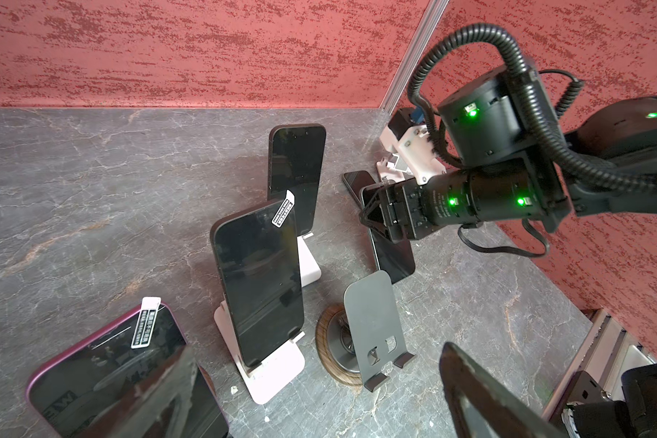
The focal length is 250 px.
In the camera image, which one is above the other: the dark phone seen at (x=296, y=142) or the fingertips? the dark phone seen at (x=296, y=142)
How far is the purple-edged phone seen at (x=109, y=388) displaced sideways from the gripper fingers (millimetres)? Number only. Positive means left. 124
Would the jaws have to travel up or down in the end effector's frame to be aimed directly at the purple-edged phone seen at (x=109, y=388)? down
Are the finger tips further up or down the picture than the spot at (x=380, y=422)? up
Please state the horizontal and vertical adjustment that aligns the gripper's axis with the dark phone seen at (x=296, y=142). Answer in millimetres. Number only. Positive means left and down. [19, -35]
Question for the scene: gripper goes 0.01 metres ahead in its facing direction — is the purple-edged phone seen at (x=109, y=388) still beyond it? yep
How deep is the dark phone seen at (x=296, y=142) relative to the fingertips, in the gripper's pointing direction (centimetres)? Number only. 21.6
